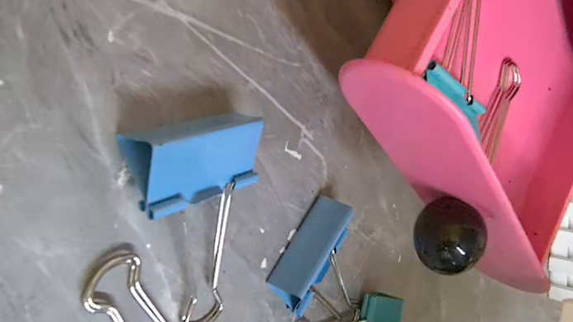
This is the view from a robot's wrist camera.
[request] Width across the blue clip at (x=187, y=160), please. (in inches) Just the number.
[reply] 1.1
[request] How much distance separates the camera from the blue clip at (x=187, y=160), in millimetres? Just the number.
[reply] 190
